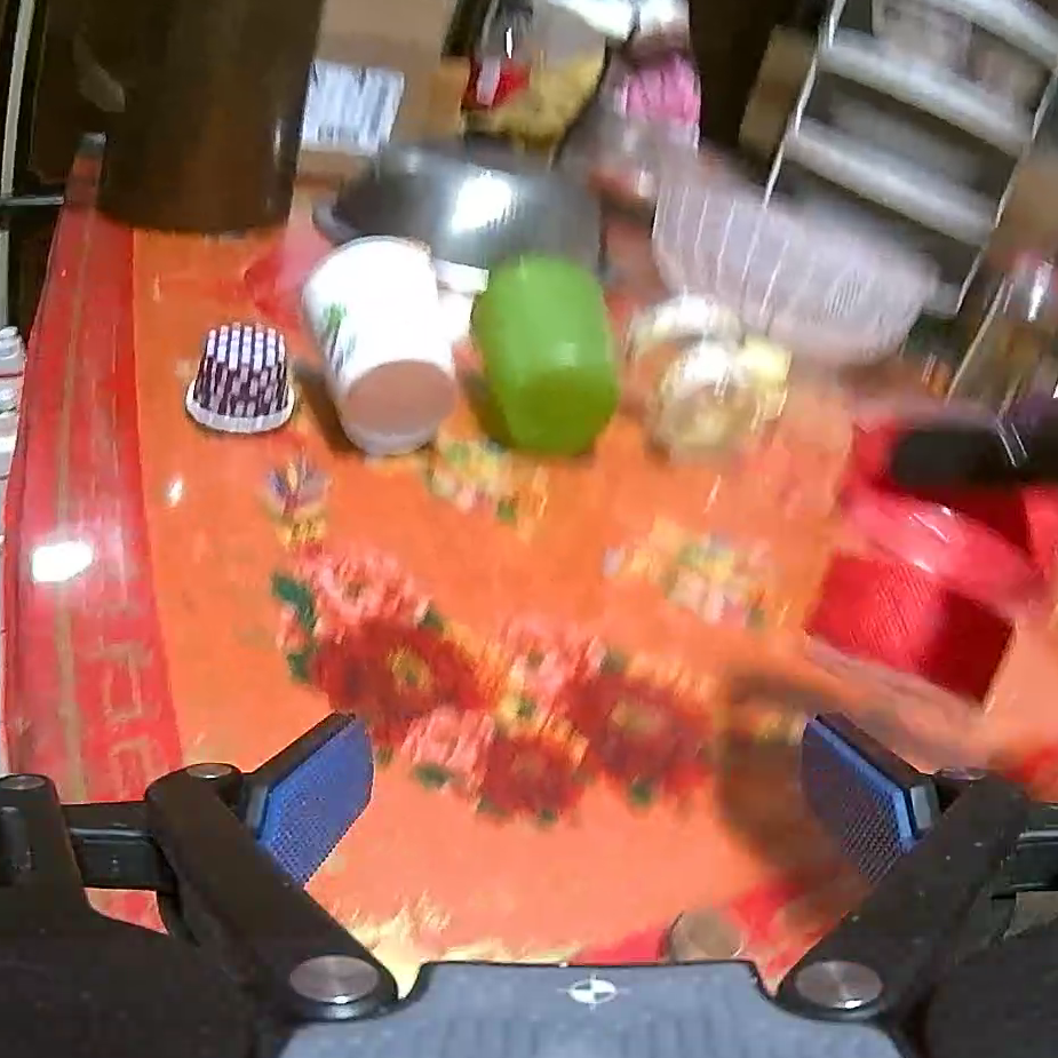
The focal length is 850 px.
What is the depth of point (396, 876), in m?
0.20
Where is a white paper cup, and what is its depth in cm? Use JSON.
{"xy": [379, 350], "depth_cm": 33.1}
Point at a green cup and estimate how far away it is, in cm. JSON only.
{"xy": [545, 362], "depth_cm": 37.1}
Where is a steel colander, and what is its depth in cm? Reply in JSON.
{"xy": [470, 201], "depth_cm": 56.9}
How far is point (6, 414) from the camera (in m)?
0.93
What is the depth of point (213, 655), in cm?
24.4
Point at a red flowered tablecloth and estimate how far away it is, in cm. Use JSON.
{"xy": [470, 636], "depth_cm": 28.9}
